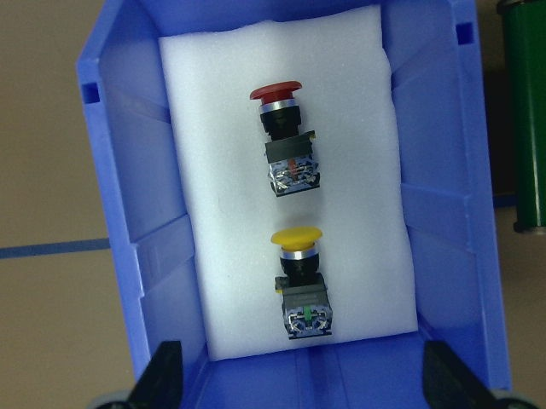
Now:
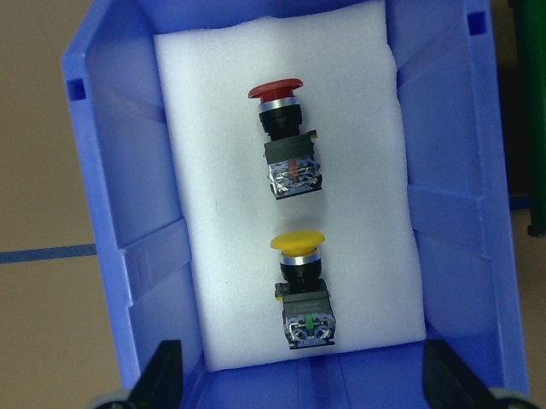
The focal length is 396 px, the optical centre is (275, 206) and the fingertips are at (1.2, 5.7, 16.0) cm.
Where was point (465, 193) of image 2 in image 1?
[453, 192]
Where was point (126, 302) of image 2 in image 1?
[138, 293]
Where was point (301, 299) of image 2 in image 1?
[300, 291]
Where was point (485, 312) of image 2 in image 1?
[471, 304]
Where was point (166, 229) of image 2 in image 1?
[173, 225]
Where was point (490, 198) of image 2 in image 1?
[476, 197]
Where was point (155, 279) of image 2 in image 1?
[163, 272]
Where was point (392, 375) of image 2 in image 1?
[387, 365]
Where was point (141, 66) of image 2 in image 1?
[147, 68]
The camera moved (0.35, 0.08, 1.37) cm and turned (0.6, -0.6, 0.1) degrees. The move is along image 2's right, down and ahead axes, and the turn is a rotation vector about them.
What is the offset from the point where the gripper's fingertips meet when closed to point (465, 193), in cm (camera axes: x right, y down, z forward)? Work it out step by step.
Match in image 1: (453, 192)
Lens distortion: small
With the camera's turn undone = (453, 192) rotated by (-0.6, 0.6, -0.1) degrees = (458, 196)
Parallax in x = 458 - 465 = -7 px, too small to triangulate
Depth by eye ~ 20.4 cm
Right of the camera = (x - centre x) * depth / focal length = (465 - 275) * 20.4 / 396 = 9.8 cm
Down from the camera = (y - centre y) * depth / focal length = (193 - 206) * 20.4 / 396 = -0.7 cm
From the fingertips = (right, down, depth) - fingertips = (9.8, -0.7, 20.4) - (1.2, 5.7, 16.0) = (8.6, -6.4, 4.4) cm
Between the fingers? no
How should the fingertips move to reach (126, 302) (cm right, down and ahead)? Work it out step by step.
Match in image 1: (138, 293)
Lens distortion: small
With the camera's turn undone = (138, 293) rotated by (-0.6, 0.6, -0.1) degrees = (142, 297)
Parallax in x = 142 - 126 = 16 px
Pixels from centre = 142 - 275 = -133 px
Depth = (focal length * move right - pixels from centre * move ahead) / parallax = (396 * 0.35 - (-133) * 1.37) / 16 = (138.6 - (-182.21)) / 16 = 320.81 / 16 = 20.1 cm
Right of the camera = (x - centre x) * depth / focal length = (126 - 275) * 20.1 / 396 = -7.6 cm
Down from the camera = (y - centre y) * depth / focal length = (302 - 206) * 20.1 / 396 = 4.9 cm
From the fingertips = (right, down, depth) - fingertips = (-7.6, 4.9, 20.1) - (1.2, 5.7, 16.0) = (-8.8, -0.8, 4.1) cm
Between the fingers? no
